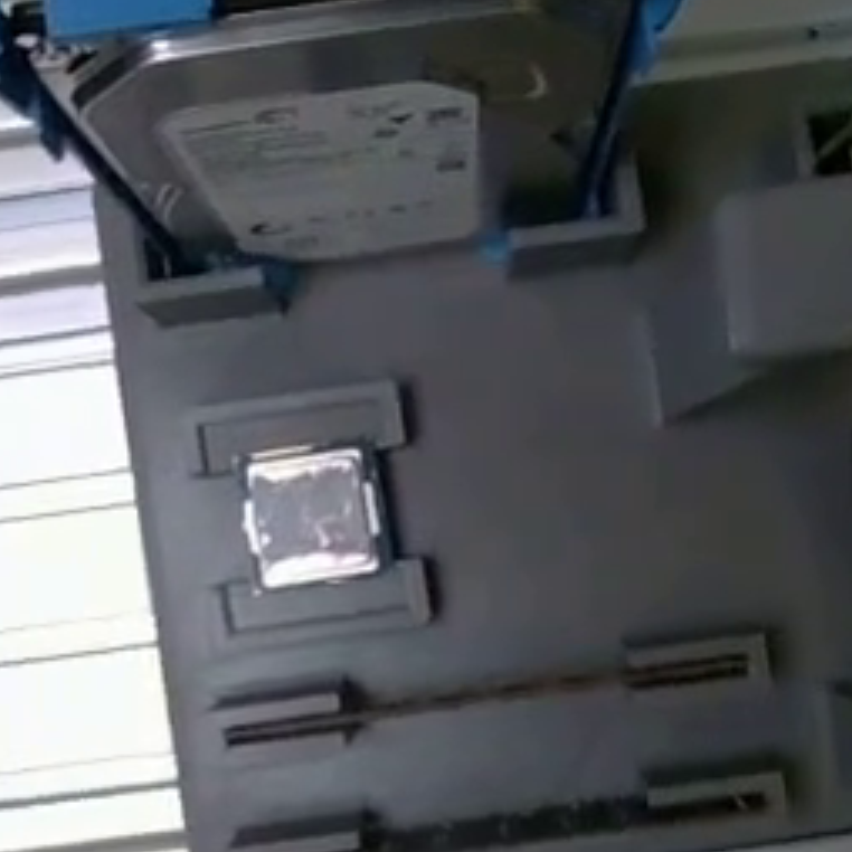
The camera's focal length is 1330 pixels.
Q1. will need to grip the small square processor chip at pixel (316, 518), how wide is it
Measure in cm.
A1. 3.7 cm.

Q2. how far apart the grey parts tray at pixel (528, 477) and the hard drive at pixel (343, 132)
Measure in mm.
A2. 124 mm.

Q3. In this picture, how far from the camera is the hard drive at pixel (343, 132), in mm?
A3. 255 mm.

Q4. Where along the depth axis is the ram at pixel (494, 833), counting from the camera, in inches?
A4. 14.2 in.

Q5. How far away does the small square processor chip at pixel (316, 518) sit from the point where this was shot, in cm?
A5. 34.6 cm.

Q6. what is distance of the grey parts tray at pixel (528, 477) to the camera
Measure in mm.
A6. 357 mm.

